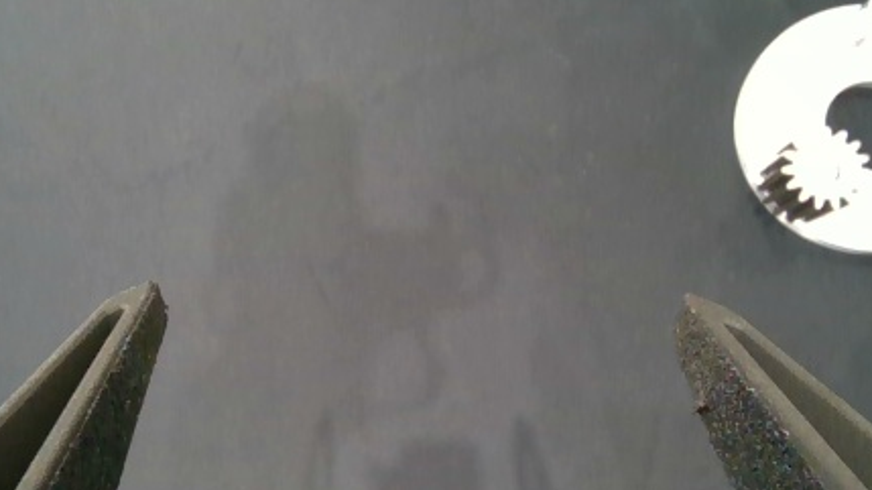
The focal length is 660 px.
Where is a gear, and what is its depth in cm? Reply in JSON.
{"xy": [814, 171], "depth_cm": 32.5}
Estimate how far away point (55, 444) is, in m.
0.084
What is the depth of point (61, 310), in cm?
38.1
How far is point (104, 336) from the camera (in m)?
0.107
